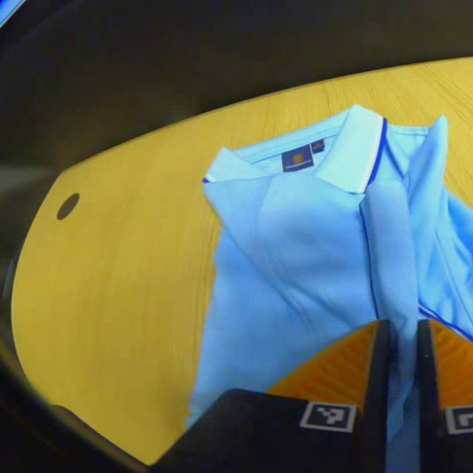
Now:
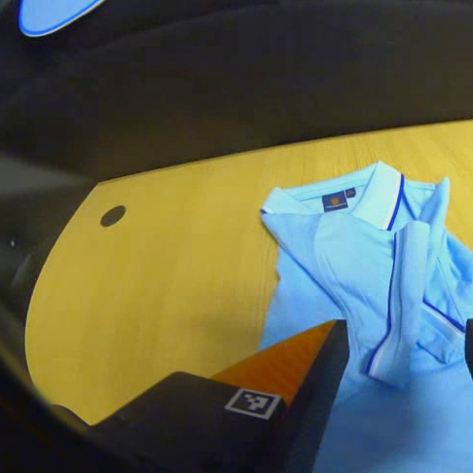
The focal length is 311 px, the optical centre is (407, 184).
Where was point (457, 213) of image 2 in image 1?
[461, 166]
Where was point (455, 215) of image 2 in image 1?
[459, 168]
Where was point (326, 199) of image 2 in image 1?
[286, 157]
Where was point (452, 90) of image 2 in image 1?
[442, 22]
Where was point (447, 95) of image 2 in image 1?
[437, 28]
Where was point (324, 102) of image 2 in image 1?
[287, 44]
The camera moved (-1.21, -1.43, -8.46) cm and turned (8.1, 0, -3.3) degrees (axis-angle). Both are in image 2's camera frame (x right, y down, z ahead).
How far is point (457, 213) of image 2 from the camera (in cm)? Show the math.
Match in image 1: (461, 166)
Lens distortion: small
Without the rotation = (461, 166) rotated by (-8.1, 0, 3.3) degrees = (461, 213)
Parallax in x = 461 - 457 = 4 px, too small to triangulate
Estimated depth ≈ 30.9 cm
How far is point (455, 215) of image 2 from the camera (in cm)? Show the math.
Match in image 1: (459, 168)
Lens distortion: small
Without the rotation = (459, 168) rotated by (-8.1, 0, 3.3) degrees = (459, 215)
Parallax in x = 459 - 455 = 4 px, too small to triangulate
Estimated depth ≈ 30.6 cm
